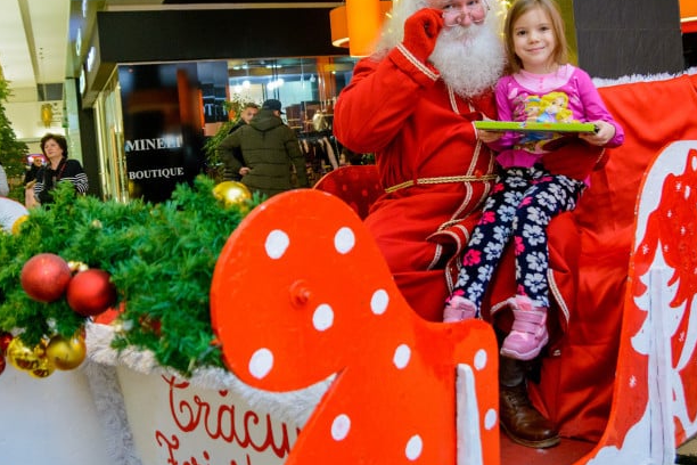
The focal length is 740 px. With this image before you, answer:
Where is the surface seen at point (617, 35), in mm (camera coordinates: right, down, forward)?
(1288, -938, 3413)

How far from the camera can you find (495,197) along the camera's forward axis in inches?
67.7

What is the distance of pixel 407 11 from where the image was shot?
6.22 ft

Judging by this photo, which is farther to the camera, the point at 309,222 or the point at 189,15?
the point at 189,15

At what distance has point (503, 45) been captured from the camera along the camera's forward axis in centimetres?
188

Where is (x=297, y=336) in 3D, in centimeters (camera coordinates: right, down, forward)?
(-6, 12, 86)

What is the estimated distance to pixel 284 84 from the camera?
10787mm

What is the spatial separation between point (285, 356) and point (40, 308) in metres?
0.42

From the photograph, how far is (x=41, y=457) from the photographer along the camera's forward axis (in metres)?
1.48

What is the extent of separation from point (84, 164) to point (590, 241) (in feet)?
57.9

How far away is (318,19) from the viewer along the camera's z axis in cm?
1069

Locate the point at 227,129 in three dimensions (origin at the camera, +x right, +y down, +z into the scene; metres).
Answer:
(-1.55, -1.33, 9.47)

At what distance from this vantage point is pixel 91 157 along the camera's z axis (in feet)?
62.1

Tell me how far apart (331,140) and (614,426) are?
922 centimetres

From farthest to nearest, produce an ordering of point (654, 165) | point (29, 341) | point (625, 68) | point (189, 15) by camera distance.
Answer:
point (189, 15), point (625, 68), point (654, 165), point (29, 341)

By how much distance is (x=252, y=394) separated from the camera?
3.08 feet

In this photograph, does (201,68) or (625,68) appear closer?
(625,68)

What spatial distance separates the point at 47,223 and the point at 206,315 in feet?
1.42

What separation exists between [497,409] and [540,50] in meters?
1.02

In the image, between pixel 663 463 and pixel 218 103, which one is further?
pixel 218 103

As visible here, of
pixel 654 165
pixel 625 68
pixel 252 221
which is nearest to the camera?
pixel 252 221

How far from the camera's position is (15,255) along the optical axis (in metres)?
1.18

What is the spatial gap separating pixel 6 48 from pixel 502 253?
72.9 ft
